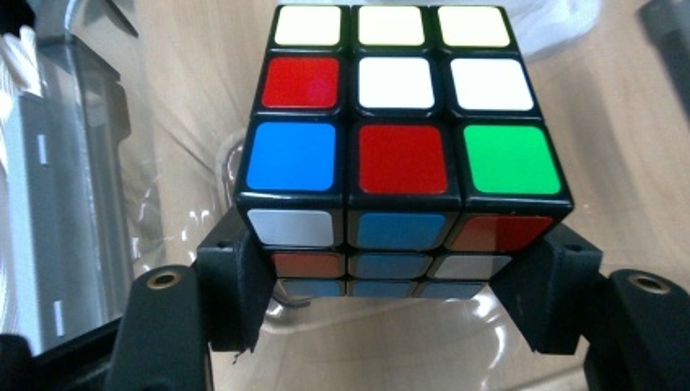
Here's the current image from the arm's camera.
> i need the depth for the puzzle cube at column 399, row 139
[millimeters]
65 mm.
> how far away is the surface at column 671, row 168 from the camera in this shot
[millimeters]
262 mm.
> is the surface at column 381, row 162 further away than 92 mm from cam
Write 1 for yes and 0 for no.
0
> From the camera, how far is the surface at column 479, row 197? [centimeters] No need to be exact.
6 cm.
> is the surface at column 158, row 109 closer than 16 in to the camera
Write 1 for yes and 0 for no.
1
